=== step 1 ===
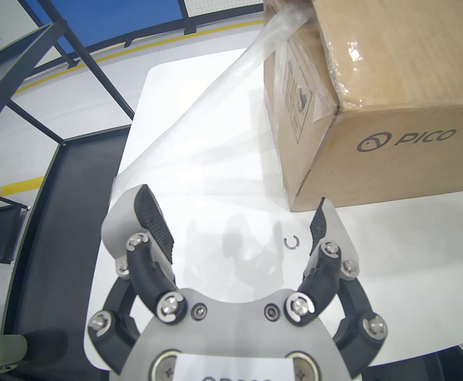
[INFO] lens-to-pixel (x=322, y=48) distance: 10.2 centimeters
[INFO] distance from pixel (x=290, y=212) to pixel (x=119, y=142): 68.6 centimeters
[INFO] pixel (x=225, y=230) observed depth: 23.3 centimeters
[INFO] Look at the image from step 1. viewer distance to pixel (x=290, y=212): 23.0 centimeters
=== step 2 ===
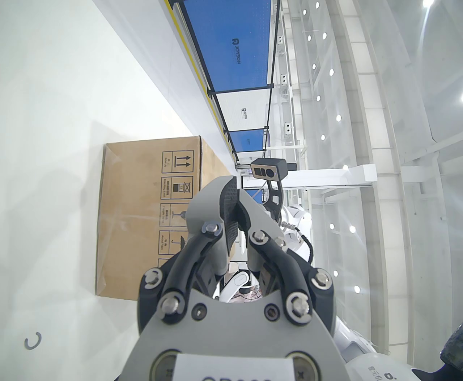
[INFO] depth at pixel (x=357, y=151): 481.0 centimeters
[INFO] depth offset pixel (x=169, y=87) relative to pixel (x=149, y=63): 33.1 centimeters
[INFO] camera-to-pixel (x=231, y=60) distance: 243.6 centimeters
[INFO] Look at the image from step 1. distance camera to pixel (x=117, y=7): 157.6 centimeters
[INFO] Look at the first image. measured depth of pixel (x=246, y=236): 22.6 centimeters
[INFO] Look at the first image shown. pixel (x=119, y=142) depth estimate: 63.3 centimeters
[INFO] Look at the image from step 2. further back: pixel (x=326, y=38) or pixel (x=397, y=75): pixel (x=326, y=38)
